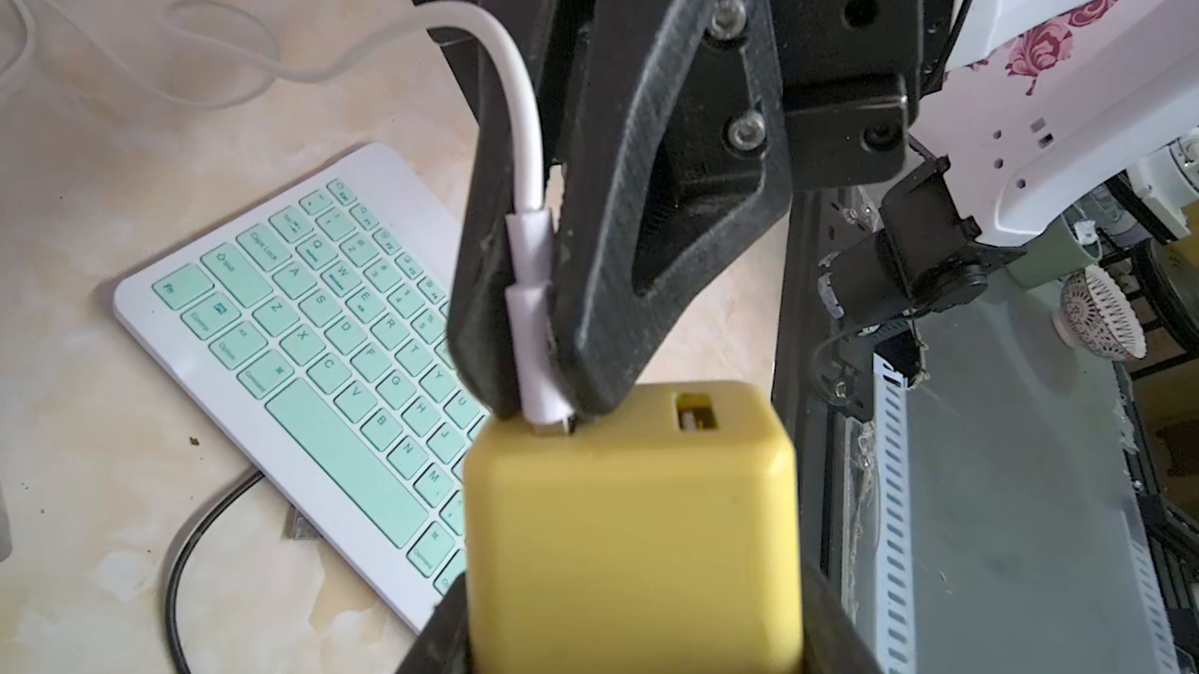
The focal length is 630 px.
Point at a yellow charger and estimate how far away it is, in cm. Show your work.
Location: (634, 523)
Endpoints: (469, 617), (800, 605)
Span in pixels = sqrt((800 - 469)^2 + (617 - 605)^2) = 331 px
Real span: about 3.8 cm
Distance from the camera = focal length * real span / span in pixels = 630 * 3.8 / 331 = 7.2 cm
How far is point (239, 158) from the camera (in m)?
0.318
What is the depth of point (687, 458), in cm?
7.0
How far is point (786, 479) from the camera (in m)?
0.071
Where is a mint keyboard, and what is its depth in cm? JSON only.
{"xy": [293, 317], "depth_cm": 29.1}
